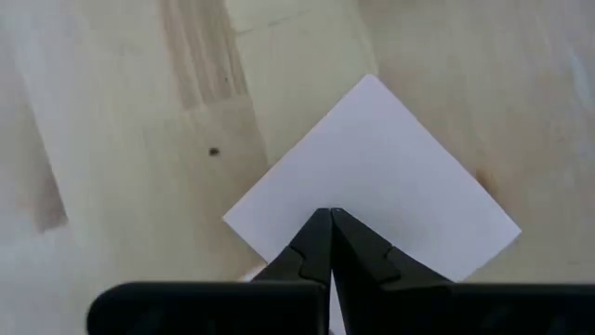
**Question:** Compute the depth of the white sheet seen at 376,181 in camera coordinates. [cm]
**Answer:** 11 cm from the camera.

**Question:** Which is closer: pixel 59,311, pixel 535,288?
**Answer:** I'd say pixel 535,288.

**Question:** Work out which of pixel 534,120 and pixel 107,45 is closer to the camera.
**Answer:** Pixel 534,120 sits closer.

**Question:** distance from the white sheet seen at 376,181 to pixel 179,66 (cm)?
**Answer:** About 9 cm.

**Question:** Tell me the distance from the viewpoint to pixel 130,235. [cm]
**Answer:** It's about 13 cm away.

